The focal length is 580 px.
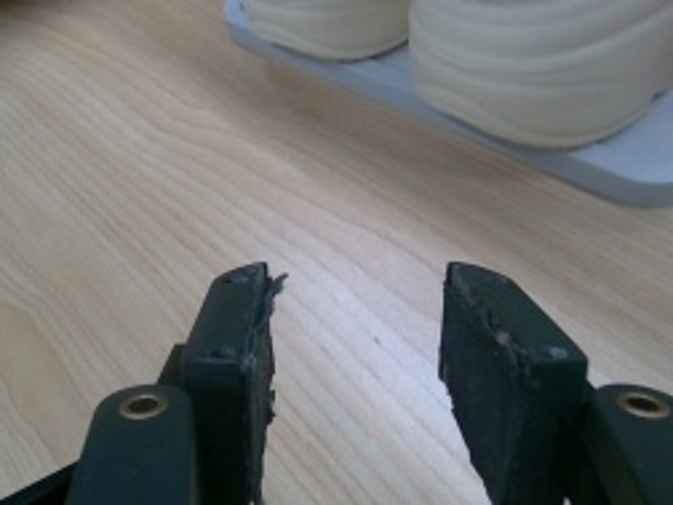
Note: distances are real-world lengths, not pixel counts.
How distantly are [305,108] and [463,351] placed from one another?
193 millimetres

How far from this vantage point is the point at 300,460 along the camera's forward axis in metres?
0.174

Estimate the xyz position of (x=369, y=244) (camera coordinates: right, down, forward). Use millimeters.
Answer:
(12, -3, 214)

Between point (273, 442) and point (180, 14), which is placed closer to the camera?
point (273, 442)

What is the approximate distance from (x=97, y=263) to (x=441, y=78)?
0.154 meters

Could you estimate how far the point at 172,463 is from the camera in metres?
0.060

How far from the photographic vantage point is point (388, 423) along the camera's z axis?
0.574 ft

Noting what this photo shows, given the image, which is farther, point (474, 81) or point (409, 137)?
point (409, 137)

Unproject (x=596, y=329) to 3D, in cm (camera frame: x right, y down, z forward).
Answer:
(7.9, 2.4, 17.8)

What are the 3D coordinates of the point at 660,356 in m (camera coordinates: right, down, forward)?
(0.093, 0.030, 0.169)

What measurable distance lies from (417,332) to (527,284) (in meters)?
0.039

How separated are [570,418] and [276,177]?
0.612ft

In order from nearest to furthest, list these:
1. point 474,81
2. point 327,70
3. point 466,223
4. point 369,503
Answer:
point 369,503, point 474,81, point 466,223, point 327,70

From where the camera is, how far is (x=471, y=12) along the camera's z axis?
6.97 inches

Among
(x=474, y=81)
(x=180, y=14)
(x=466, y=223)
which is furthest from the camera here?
(x=180, y=14)

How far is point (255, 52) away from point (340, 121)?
7.5 centimetres

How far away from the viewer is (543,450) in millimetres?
75

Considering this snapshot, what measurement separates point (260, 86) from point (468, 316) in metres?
0.219

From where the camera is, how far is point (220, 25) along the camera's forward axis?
0.318 m

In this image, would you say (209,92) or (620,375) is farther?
(209,92)

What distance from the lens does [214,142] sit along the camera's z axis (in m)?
0.265

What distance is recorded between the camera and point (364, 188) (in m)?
0.230

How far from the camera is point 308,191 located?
9.28 inches
